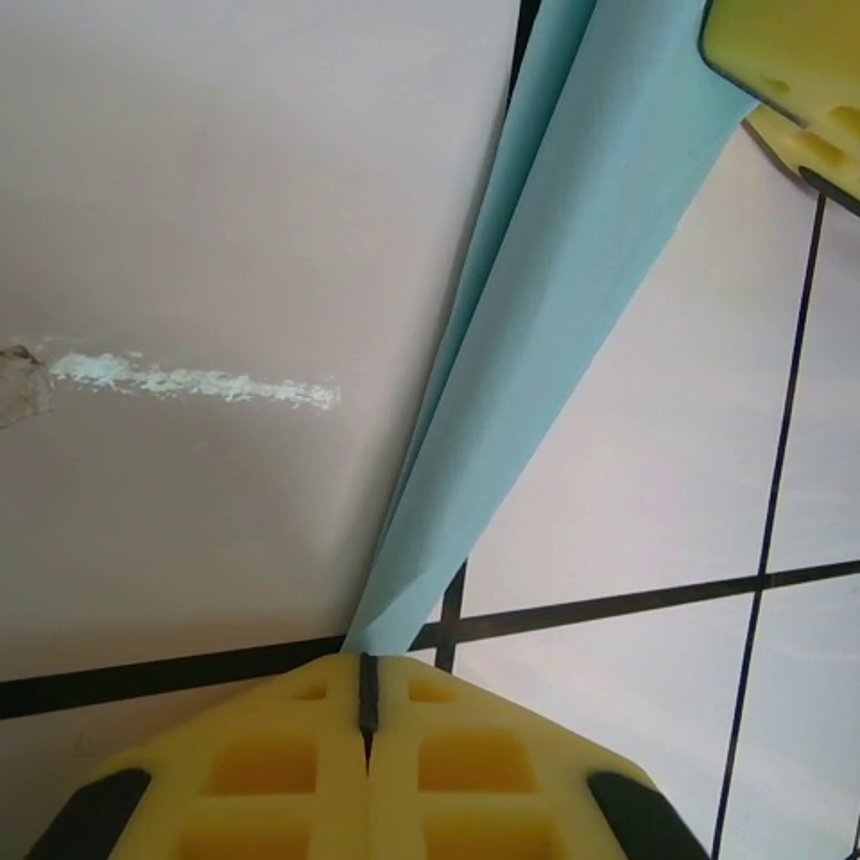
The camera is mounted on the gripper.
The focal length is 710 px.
Q1. Along the approach direction, how far is the paper seen at 540,359 past the fingertips?
A1. Around 3.1 centimeters.

Q2. am I lined up on the whitish scuff seen at 149,380 to within 2.2 centimeters
Write 1 for yes and 0 for no.
A2. 0

Q3. can u tell if the paper seen at 540,359 is left or right of gripper
A3. Right.

